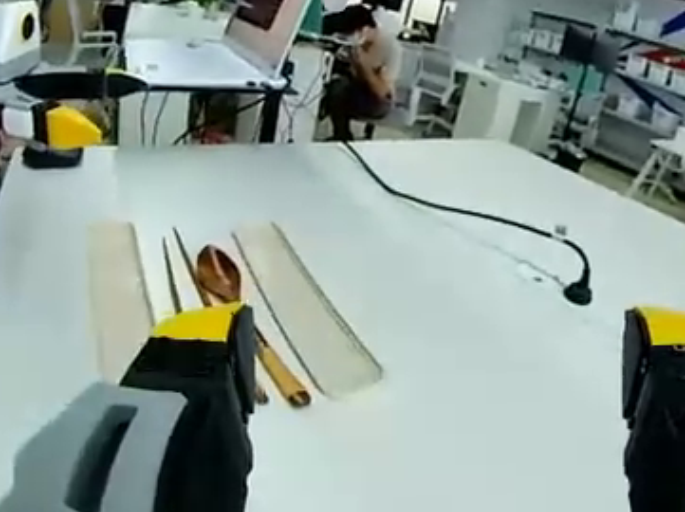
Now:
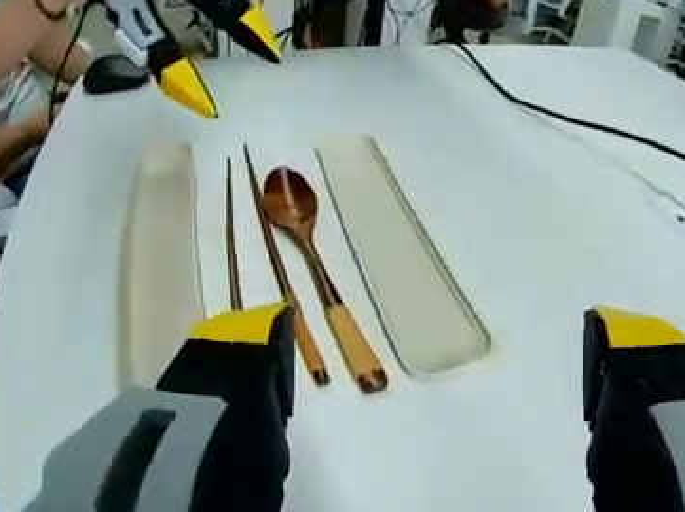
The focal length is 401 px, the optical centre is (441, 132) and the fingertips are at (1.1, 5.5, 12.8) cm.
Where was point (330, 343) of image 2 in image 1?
[263, 374]
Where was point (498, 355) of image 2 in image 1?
[389, 382]
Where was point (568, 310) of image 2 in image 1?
[442, 348]
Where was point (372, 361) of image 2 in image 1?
[297, 385]
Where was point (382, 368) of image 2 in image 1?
[305, 390]
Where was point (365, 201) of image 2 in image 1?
[277, 273]
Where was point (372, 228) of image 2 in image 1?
[285, 294]
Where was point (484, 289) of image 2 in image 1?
[374, 333]
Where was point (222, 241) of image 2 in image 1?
[170, 303]
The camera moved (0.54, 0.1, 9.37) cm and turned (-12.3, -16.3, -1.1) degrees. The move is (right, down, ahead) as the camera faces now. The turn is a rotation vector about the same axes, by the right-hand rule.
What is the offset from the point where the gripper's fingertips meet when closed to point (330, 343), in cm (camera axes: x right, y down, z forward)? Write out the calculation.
Match in image 1: (263, 374)
Lens distortion: too large to triangulate
Estimated depth ≈ 19.1 cm
Right of the camera ≈ -6.1 cm
Down from the camera ≈ 11.5 cm
From the fingertips = (right, down, depth) − fingertips = (-6.1, 11.5, 19.1) − (1.1, 5.5, 12.8) = (-7.2, 6.0, 6.3) cm
If I closed now, would that point be between the fingertips? no
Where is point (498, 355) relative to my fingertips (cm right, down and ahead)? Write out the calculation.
Match in image 1: (389, 382)
Lens distortion: too large to triangulate
Estimated depth ≈ 20.2 cm
Right of the camera ≈ 3.2 cm
Down from the camera ≈ 12.8 cm
From the fingertips = (right, down, depth) − fingertips = (3.2, 12.8, 20.2) − (1.1, 5.5, 12.8) = (2.1, 7.3, 7.4) cm
If I closed now, would that point be between the fingertips? no
